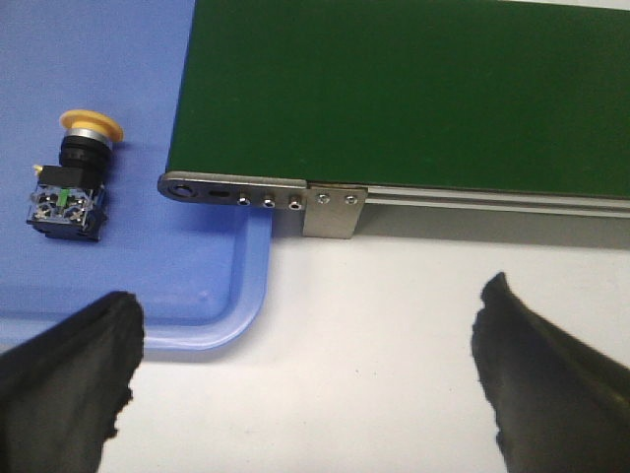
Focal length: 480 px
**Quick one: depth of the white desk located at (374,326)?**
30.6 cm.

**The blue tray located at (212,297) is how far from the camera?**
30.3 cm.

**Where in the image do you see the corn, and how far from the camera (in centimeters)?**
I'd need a view that shows the corn, and this one doesn't.

**Locate the green conveyor belt with one point.**
(413,94)

**Checking: how far is pixel (567,39) from my camera right now?**
31.9 cm.

**Next, the distance between the button located at (74,176) and pixel (196,52).**
10.5 cm.

